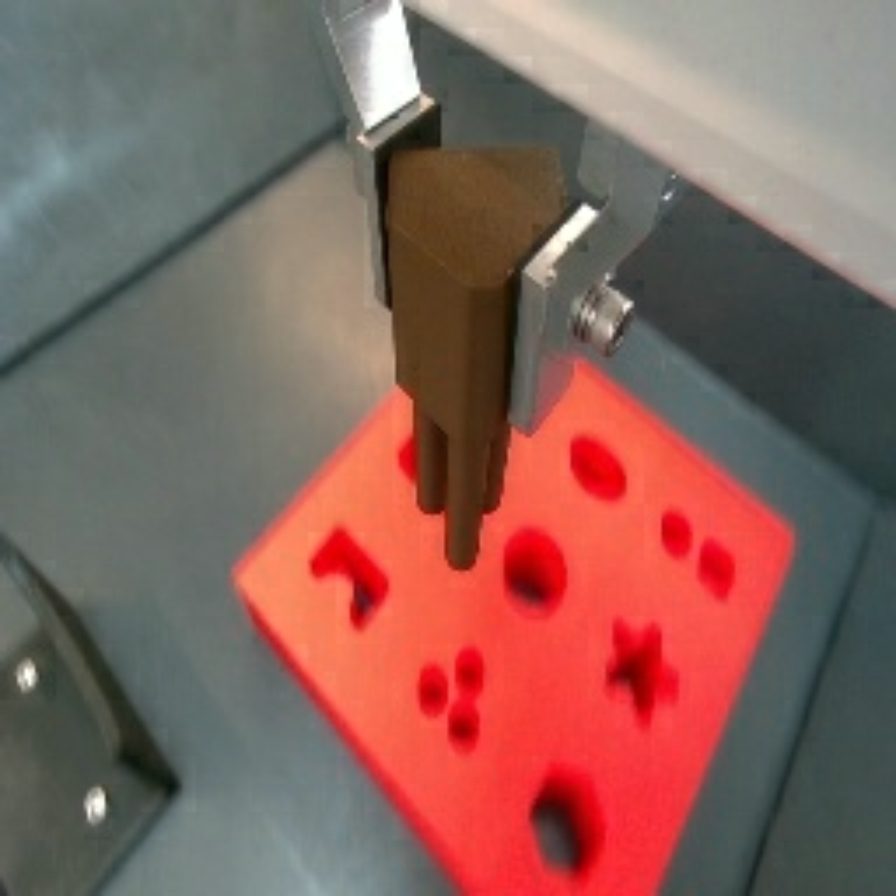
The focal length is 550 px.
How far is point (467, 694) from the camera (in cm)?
27.1
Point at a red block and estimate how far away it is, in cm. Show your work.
Location: (582, 680)
Endpoints: (389, 791), (693, 452)
Size in the image = √((693 − 389)² + (791 − 452)²) = 455 px
Physical size ≈ 23.2 cm
Distance = focal length × physical size ÷ size in the image = 550 × 23.2 ÷ 455 = 28.0 cm
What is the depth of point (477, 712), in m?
0.27
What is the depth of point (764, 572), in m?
0.30
